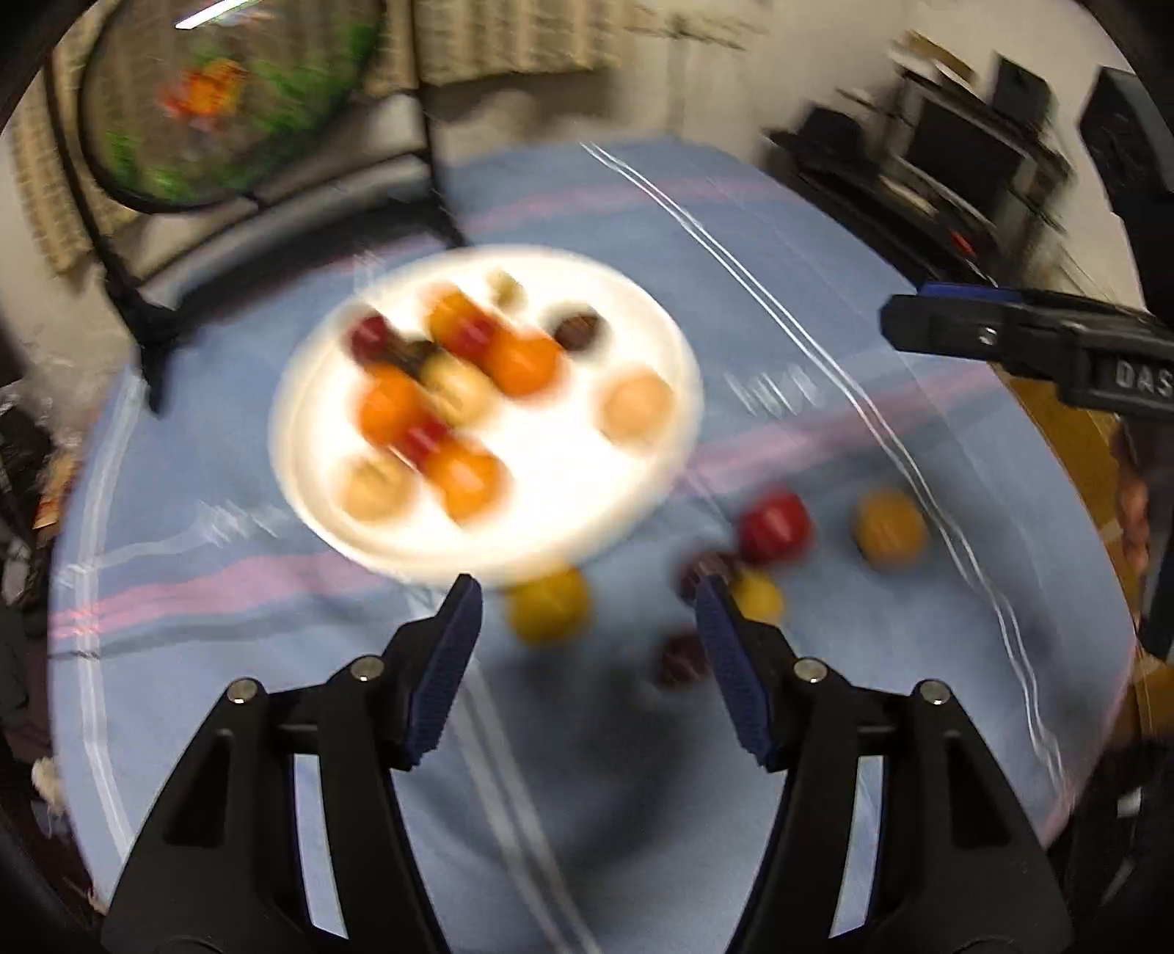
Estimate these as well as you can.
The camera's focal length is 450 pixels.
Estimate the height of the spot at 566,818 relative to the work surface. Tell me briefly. It's 0.0 inches up.
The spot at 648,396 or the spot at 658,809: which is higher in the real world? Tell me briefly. The spot at 648,396 is higher.
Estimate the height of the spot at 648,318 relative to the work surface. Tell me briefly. It's 0.9 inches up.
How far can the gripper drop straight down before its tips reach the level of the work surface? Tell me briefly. The tips are 3.4 inches up.
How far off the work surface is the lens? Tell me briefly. It's 8.5 inches up.
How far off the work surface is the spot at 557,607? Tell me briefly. Its height is 1.2 inches.
